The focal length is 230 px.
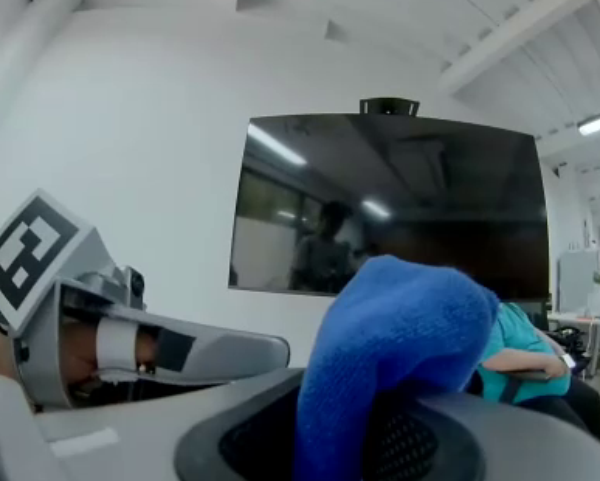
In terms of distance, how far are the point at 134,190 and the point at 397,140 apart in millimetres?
1277

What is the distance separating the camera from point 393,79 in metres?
1.564

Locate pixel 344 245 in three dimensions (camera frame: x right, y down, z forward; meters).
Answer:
(0.151, 0.018, 0.778)

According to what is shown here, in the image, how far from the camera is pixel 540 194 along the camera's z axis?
0.631 meters

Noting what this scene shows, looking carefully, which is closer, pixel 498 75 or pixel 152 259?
pixel 152 259

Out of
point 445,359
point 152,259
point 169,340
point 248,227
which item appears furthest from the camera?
point 152,259

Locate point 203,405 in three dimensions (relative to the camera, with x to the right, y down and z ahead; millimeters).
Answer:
(-33, 53, 65)

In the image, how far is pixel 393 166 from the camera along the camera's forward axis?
784 mm

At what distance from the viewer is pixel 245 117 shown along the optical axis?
1.306 meters

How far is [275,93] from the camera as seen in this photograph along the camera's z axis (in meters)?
1.363

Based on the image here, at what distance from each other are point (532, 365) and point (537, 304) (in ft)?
4.441

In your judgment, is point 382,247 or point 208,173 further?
point 208,173

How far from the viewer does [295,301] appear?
3.834ft

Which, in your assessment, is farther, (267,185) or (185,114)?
(185,114)

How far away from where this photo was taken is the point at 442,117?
5.302ft

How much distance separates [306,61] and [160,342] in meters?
1.875

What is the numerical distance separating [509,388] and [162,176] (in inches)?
76.43

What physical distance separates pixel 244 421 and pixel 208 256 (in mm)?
1171

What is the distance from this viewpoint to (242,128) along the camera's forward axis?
4.236ft

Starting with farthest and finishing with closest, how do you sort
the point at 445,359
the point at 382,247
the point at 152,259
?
the point at 152,259 > the point at 382,247 > the point at 445,359

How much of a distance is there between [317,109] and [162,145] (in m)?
0.940

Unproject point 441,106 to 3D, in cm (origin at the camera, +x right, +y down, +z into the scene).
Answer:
(115.7, -117.3, 163.0)

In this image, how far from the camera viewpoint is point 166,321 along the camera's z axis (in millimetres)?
102
